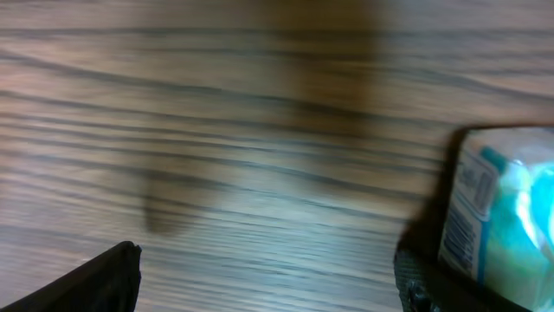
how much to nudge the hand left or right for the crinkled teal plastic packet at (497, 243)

5.3 centimeters right

